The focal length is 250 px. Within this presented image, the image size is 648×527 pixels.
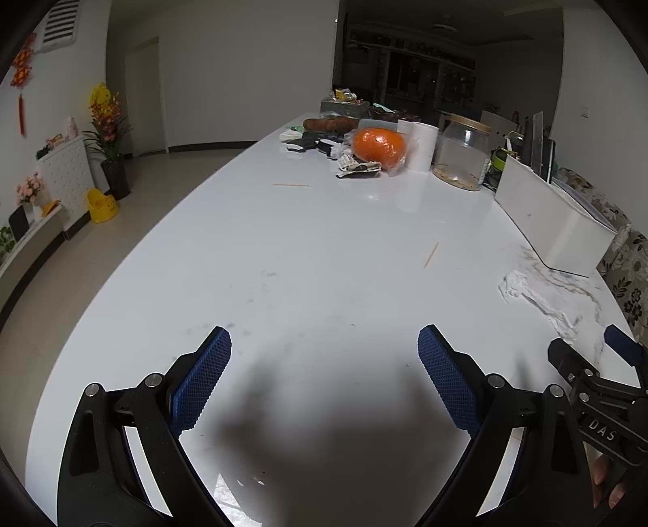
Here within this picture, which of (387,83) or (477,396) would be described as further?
(387,83)

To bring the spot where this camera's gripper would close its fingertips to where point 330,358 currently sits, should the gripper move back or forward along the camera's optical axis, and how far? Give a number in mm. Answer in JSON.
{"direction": "forward", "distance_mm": 34}

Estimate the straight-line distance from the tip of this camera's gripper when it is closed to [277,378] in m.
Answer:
0.06

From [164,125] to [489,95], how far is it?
5754 millimetres

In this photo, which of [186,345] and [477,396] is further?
[186,345]

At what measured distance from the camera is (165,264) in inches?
8.75

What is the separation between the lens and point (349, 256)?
0.25 meters

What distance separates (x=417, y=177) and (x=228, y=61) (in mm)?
3107

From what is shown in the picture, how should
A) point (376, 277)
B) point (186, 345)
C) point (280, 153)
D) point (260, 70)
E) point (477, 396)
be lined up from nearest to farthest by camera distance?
point (477, 396) < point (186, 345) < point (376, 277) < point (280, 153) < point (260, 70)

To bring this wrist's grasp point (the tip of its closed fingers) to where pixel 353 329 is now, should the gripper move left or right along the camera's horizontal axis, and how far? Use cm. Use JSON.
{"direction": "right", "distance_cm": 2.2}

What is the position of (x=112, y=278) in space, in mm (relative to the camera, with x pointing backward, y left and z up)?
(-199, 234, -17)

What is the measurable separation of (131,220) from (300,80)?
230.4 cm

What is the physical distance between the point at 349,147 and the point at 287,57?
2727 mm

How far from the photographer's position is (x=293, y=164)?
446 millimetres

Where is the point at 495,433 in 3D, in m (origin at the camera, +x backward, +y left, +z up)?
(-0.043, -0.046, -0.046)

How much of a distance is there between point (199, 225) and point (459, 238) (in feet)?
1.09

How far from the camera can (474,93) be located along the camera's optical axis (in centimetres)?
383.8

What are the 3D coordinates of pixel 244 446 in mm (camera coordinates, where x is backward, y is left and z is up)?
(-112, 48, -108)

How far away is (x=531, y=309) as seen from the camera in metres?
0.20

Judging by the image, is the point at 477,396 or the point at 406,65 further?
the point at 406,65

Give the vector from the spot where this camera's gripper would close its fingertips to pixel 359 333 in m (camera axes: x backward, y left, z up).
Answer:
(-0.052, -0.026, -0.018)

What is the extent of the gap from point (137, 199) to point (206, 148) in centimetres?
143.8

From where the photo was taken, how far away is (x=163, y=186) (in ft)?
6.70

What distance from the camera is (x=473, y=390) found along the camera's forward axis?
6.4 centimetres

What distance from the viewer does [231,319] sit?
0.600ft

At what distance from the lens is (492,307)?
20.6 centimetres

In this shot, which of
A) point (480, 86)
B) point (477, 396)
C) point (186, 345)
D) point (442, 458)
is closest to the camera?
point (477, 396)
